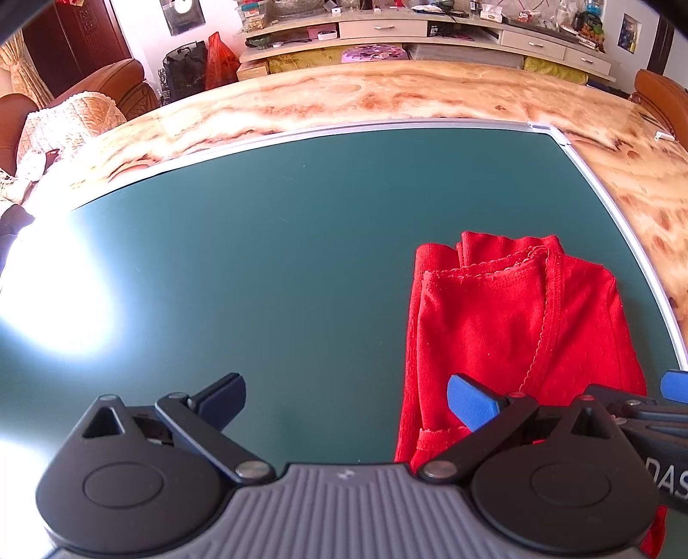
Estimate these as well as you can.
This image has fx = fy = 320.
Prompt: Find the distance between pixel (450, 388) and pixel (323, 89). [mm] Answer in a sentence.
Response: Pixel (450, 388) and pixel (323, 89) sit about 478 millimetres from each other.

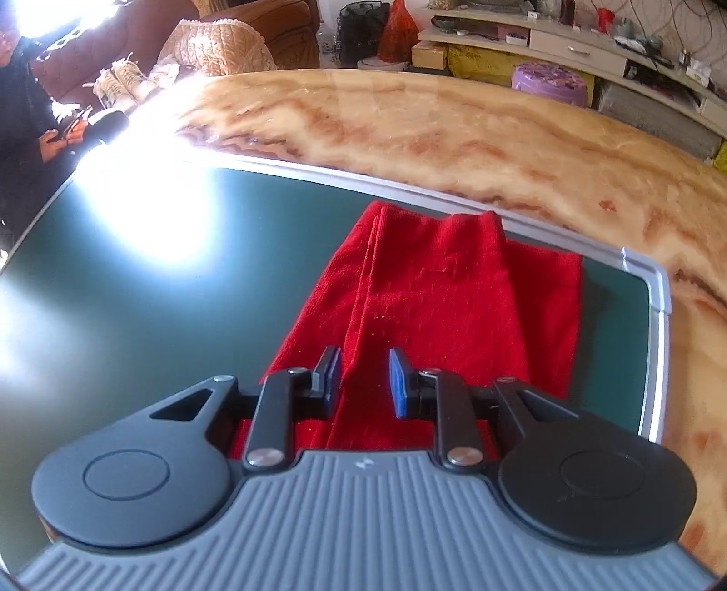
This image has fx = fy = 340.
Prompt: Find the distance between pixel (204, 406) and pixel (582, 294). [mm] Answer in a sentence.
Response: Pixel (204, 406) and pixel (582, 294) sit about 224 millimetres from each other.

